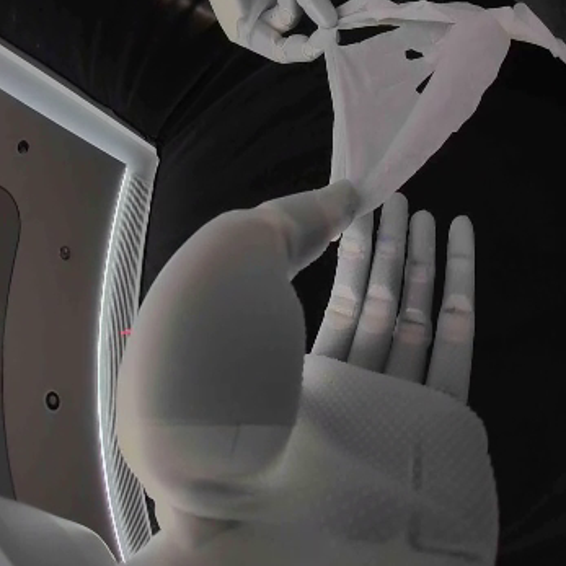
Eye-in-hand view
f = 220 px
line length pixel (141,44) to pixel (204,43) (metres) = 0.34
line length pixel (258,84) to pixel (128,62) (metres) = 0.78
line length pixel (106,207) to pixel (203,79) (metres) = 0.82
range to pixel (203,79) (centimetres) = 99
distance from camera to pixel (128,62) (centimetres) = 78
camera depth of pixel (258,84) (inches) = 32
